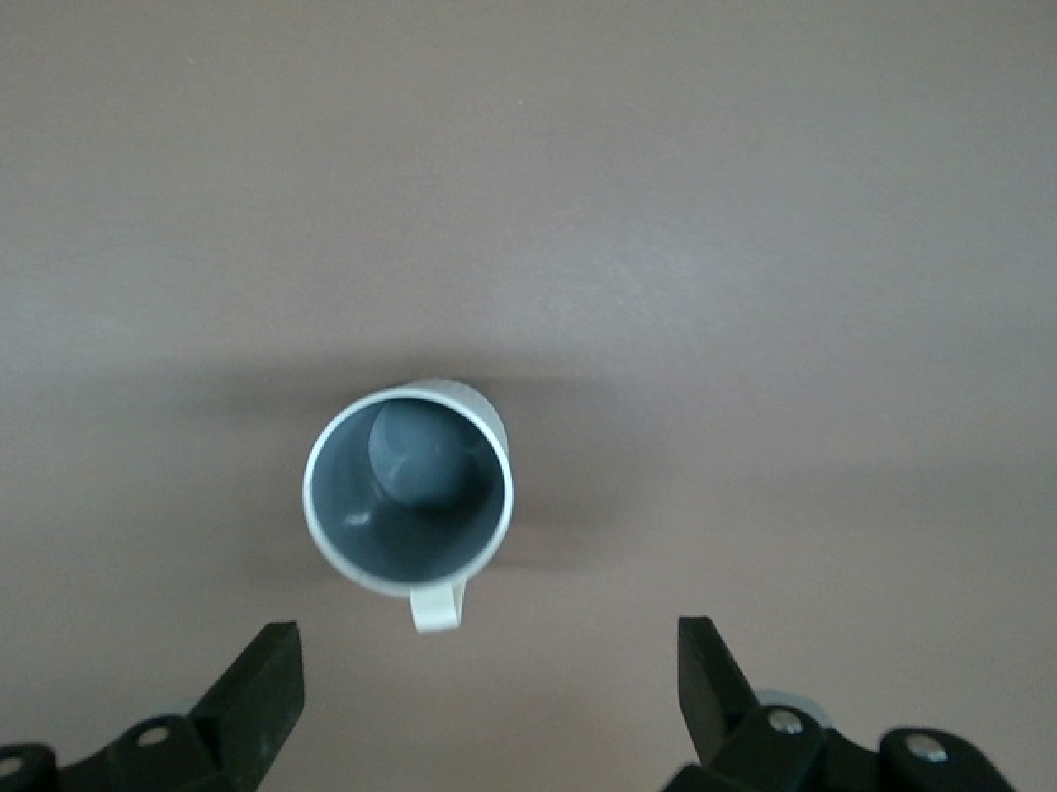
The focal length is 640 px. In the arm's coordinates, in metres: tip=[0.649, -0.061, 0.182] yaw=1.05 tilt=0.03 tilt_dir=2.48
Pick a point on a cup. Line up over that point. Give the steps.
Cup: at (408, 482)
Going straight down, the gripper lands at: (502, 530)
Offset right in the picture: about -0.053 m
Offset up in the picture: about 0.001 m
Picture right, in the arm's axes = (cos(yaw), sin(yaw)) = (cos(1.05), sin(1.05)) = (0.498, 0.867)
Picture up, in the arm's axes = (-sin(yaw), cos(yaw)) = (-0.867, 0.498)
Move = offset right * picture right + offset up * picture up = -0.053 * (0.498, 0.867) + 0.001 * (-0.867, 0.498) = (-0.027, -0.045) m
New position = tip + move = (0.649, -0.061) + (-0.027, -0.045) = (0.622, -0.106) m
Length of the move = sqrt((-0.027)^2 + (-0.045)^2) = 0.052 m
Already lined up (within 0.02 m)? 0.052 >= 0.02, so no
